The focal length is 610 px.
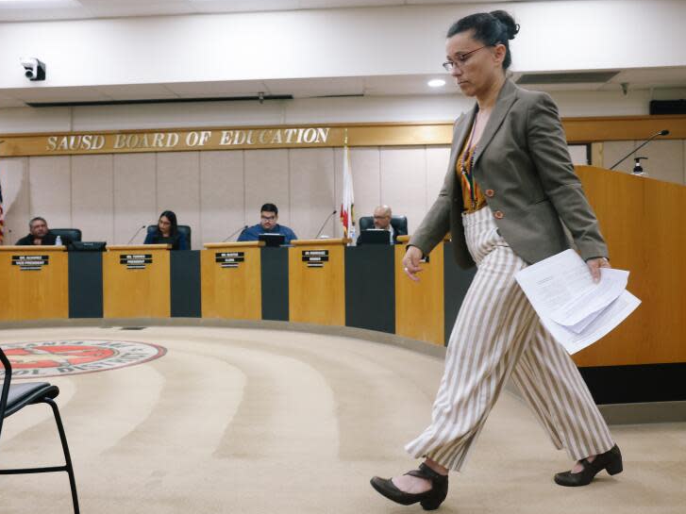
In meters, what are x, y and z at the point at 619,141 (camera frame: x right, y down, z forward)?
(3.85, -1.60, 8.60)

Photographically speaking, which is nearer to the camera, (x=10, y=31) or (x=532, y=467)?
(x=532, y=467)

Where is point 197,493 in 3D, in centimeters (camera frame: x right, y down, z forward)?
(-44, 72, 184)

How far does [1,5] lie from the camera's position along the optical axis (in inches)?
280

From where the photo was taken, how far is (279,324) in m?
6.32

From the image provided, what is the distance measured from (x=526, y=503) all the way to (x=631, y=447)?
2.48ft

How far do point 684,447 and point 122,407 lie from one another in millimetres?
2428

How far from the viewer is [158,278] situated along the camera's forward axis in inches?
271

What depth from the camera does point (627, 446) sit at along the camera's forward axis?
7.50 ft

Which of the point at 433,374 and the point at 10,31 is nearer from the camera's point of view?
the point at 433,374

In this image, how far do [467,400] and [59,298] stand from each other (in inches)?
251

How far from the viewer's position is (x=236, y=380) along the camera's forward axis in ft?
11.9

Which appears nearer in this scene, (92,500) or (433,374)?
(92,500)

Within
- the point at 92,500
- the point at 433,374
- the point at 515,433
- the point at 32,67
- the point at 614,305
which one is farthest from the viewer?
the point at 32,67

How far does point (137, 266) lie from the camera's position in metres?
6.88

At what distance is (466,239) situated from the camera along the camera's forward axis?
1.80 meters

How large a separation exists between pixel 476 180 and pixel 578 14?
261 inches

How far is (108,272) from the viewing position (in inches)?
272

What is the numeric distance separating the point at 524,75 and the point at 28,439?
6.86m

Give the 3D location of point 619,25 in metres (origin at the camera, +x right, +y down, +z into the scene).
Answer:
(3.24, -2.71, 7.25)

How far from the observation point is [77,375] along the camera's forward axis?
376 centimetres

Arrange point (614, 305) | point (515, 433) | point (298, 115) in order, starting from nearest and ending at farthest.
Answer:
point (614, 305), point (515, 433), point (298, 115)

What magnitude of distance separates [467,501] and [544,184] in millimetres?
927
